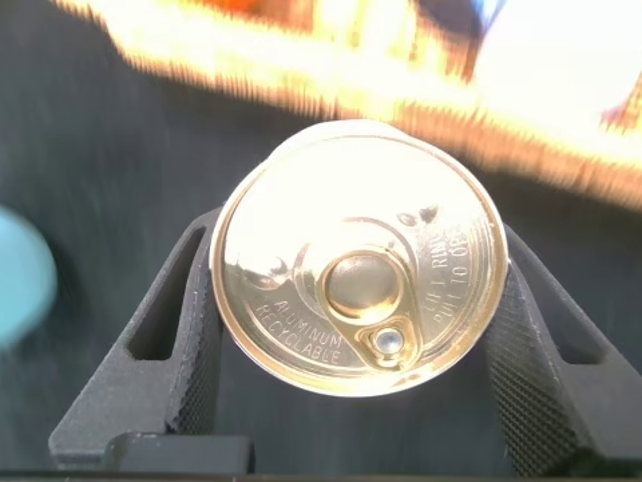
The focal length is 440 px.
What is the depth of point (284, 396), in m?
0.234
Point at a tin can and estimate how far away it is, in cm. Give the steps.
Pixel: (361, 255)
Endpoints: (229, 199), (486, 327)
Apparent span = √((486 − 229)² + (327 − 199)²) = 287 px
Actual span ≈ 6.3 cm
Distance from the camera = focal length × actual span ÷ apparent span = 440 × 6.3 ÷ 287 = 9.7 cm
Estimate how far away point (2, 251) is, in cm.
19.8
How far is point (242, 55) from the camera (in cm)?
17.2
